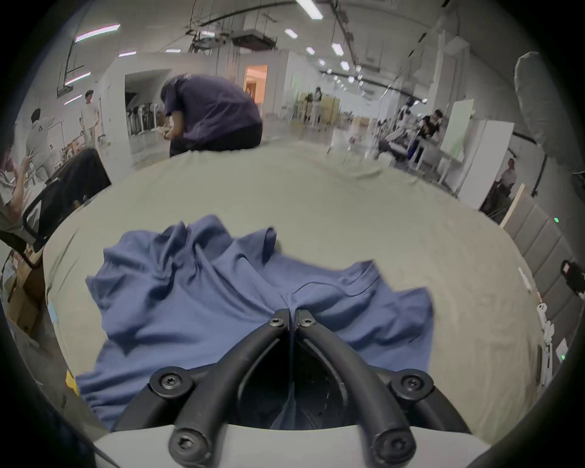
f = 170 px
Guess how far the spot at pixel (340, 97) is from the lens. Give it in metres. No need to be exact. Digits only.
4.6
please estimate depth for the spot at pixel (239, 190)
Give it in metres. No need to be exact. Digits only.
0.4
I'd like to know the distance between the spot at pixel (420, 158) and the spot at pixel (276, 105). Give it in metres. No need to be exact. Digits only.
5.2
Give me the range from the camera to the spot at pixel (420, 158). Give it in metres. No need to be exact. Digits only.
3.2
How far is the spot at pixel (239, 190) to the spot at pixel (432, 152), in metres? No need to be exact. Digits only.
5.4
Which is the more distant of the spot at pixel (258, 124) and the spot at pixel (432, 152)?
spot at pixel (432, 152)
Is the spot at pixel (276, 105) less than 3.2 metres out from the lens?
no
